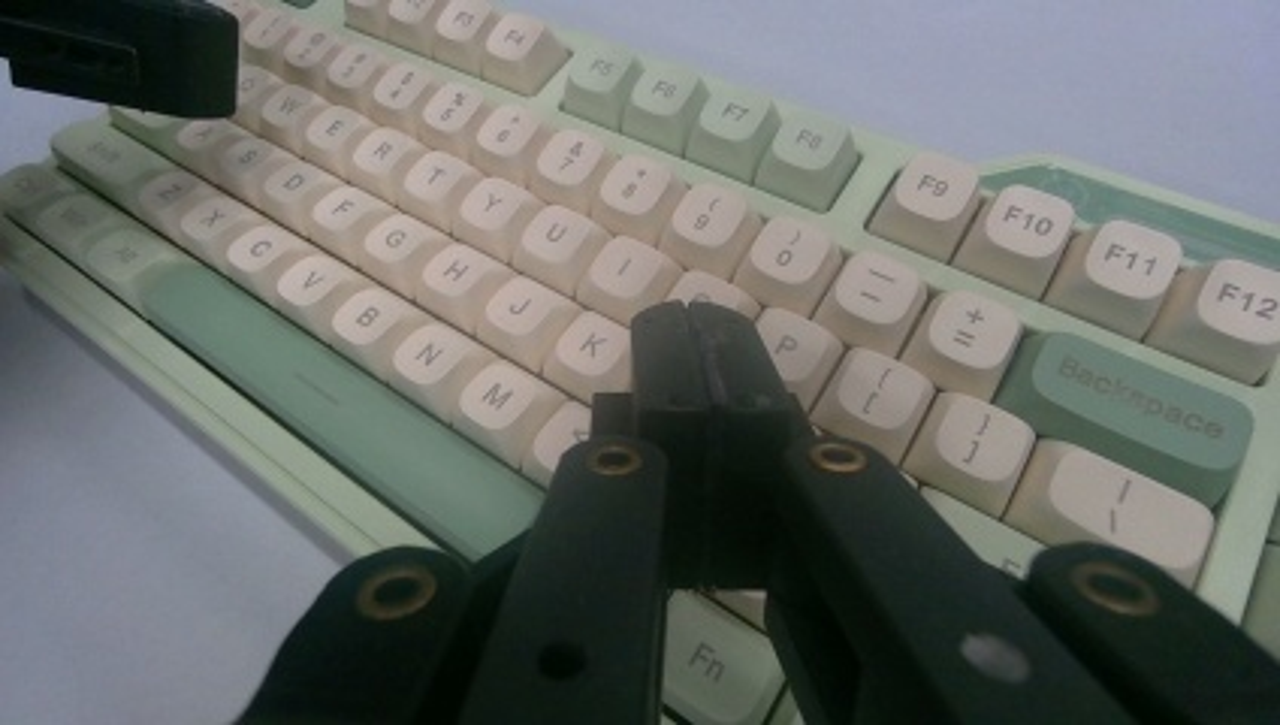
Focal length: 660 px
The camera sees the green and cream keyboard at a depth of one hundred fifty-one millimetres.
